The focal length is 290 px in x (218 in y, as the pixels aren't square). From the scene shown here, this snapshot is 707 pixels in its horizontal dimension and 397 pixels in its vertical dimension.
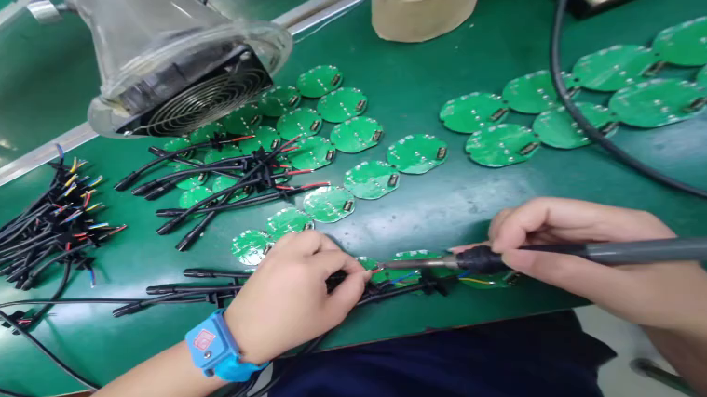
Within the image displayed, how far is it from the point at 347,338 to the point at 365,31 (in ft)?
1.233

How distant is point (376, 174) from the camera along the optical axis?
27.5 cm

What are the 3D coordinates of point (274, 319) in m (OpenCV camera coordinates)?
(-0.047, 0.100, 0.167)

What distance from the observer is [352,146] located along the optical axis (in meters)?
0.283

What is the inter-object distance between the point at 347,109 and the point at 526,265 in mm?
213

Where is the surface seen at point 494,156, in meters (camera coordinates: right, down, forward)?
(0.100, -0.040, 0.271)

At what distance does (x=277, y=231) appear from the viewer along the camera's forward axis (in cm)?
26.4

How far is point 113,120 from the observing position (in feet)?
0.586

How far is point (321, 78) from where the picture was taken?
12.00 inches

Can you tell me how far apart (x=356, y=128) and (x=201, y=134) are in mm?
168

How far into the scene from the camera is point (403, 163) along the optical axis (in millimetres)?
275

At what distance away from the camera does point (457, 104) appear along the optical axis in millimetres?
285

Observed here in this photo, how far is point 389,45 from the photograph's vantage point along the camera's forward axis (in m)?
0.314

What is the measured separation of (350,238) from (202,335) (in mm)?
152

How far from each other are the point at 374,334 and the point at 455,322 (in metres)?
0.060

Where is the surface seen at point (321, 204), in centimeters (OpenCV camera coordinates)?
(-3.0, 0.8, 26.8)

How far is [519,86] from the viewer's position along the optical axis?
0.285m

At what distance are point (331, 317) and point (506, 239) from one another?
0.393 feet
